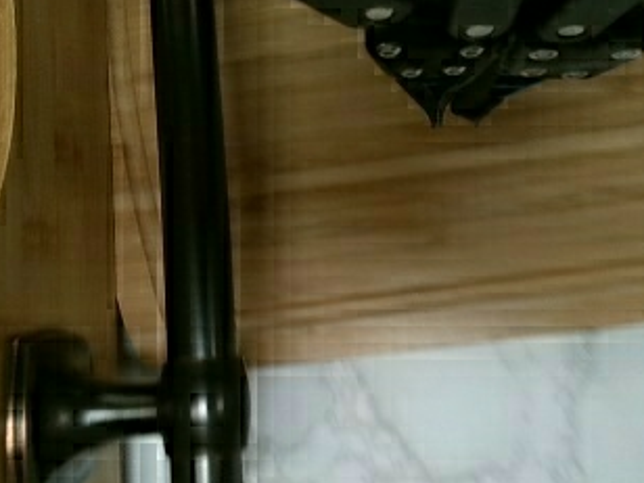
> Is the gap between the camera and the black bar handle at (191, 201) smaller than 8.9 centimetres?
No
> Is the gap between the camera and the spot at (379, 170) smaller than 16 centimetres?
No
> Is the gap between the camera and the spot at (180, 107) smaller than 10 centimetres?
No
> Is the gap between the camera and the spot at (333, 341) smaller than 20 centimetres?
No
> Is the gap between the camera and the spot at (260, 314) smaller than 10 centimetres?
No
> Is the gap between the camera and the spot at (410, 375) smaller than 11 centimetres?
No
